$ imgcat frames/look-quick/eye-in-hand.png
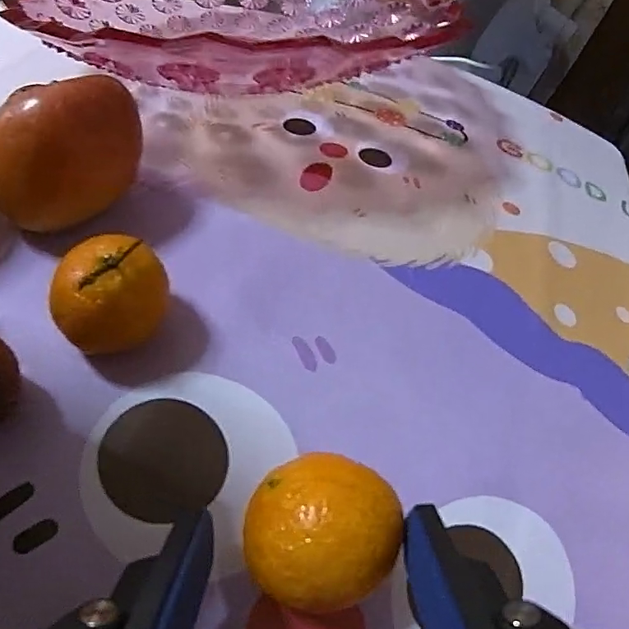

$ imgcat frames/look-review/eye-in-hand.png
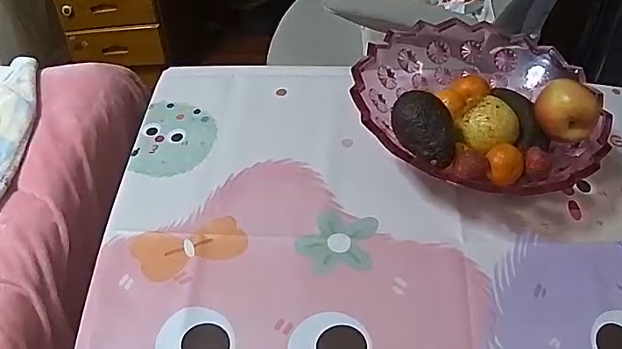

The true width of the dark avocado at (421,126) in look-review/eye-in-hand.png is 7.3 cm.
